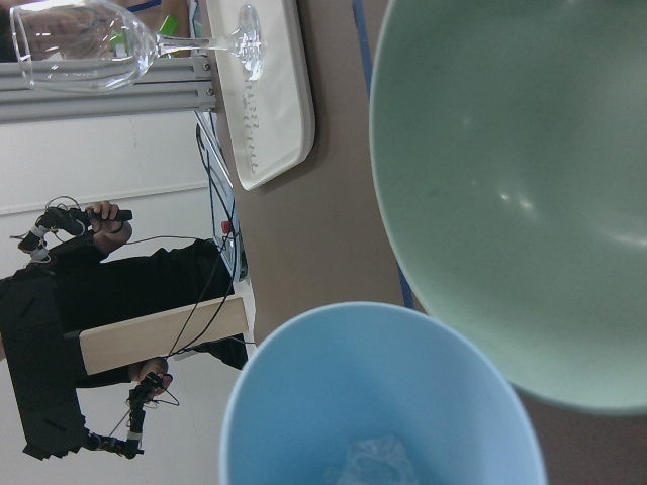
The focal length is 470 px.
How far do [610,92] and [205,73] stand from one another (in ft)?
1.81

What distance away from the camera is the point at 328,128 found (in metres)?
0.34

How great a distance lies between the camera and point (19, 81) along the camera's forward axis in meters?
0.54

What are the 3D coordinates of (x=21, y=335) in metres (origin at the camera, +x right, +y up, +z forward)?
(-0.681, -0.205, 1.055)

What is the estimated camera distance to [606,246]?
0.15m

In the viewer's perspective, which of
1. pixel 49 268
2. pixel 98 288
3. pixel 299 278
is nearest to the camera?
pixel 299 278

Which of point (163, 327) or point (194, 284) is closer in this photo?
point (163, 327)

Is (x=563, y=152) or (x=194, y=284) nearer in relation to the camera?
(x=563, y=152)

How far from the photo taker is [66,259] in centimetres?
146.5

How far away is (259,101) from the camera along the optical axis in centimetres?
46.5

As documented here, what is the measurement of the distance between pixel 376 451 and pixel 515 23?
0.515 ft

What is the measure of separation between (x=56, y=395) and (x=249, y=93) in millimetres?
954

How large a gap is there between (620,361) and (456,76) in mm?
107

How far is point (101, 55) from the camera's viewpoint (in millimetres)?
391

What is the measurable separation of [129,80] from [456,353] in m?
0.39

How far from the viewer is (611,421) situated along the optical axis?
0.566ft

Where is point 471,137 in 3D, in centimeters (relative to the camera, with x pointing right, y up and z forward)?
(5.6, 4.1, 17.9)

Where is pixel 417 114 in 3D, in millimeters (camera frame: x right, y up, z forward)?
(35, 49, 175)

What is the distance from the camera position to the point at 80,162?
2302 mm

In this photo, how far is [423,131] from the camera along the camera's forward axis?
0.582ft

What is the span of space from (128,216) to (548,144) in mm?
1347

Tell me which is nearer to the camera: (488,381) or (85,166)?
(488,381)

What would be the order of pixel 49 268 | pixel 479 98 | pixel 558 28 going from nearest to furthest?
pixel 558 28 → pixel 479 98 → pixel 49 268
